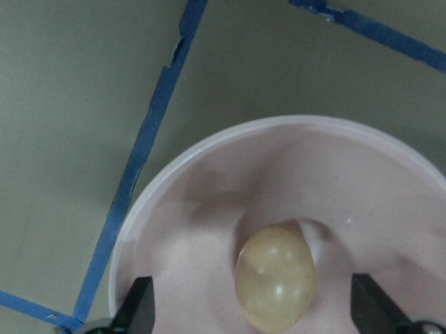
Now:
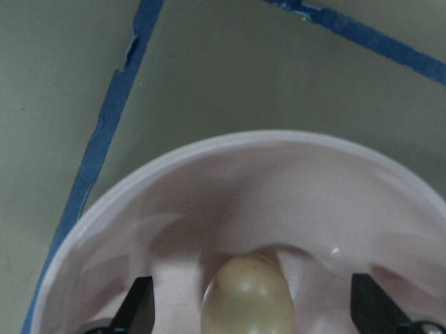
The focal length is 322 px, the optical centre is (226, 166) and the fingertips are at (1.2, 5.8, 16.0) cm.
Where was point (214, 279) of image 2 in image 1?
[244, 249]
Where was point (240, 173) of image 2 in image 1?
[269, 154]
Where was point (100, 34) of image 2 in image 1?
[151, 36]
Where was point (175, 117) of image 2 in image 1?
[214, 106]
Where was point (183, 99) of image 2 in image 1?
[221, 90]
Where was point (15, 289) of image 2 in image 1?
[78, 252]
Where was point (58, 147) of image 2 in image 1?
[115, 132]
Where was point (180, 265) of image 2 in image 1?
[216, 234]
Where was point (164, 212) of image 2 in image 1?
[204, 188]
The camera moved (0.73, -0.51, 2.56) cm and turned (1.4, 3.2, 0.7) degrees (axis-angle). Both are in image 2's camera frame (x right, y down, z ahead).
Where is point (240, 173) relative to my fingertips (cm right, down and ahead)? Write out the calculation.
Same point in image 1: (269, 154)
Lens distortion: small, but the point shifts too little to triangulate reliably
Estimated depth ≈ 15.8 cm
Right of the camera = (x - centre x) · depth / focal length = (240 - 226) · 15.8 / 322 = 0.7 cm
Down from the camera = (y - centre y) · depth / focal length = (173 - 166) · 15.8 / 322 = 0.3 cm
From the fingertips = (right, down, depth) - fingertips = (0.7, 0.3, 15.8) - (1.2, 5.8, 16.0) = (-0.5, -5.5, -0.2) cm
Between the fingers? no
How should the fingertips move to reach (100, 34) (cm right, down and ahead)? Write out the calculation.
Same point in image 1: (151, 36)
Lens distortion: small
With the camera's turn undone = (151, 36) rotated by (-1.4, -3.2, -0.7) degrees = (131, 44)
Parallax in x = 131 - 100 = 31 px
Pixels from centre = 131 - 226 = -95 px
Depth = (focal length · move right - pixels from centre · move ahead) / parallax = (322 · 0.73 - (-95) · 2.56) / 31 = (235.06 - (-243.2)) / 31 = 478.26 / 31 = 15.4 cm
Right of the camera = (x - centre x) · depth / focal length = (100 - 226) · 15.4 / 322 = -6.0 cm
Down from the camera = (y - centre y) · depth / focal length = (34 - 166) · 15.4 / 322 = -6.3 cm
From the fingertips = (right, down, depth) - fingertips = (-6.0, -6.3, 15.4) - (1.2, 5.8, 16.0) = (-7.2, -12.1, -0.6) cm
Between the fingers? no
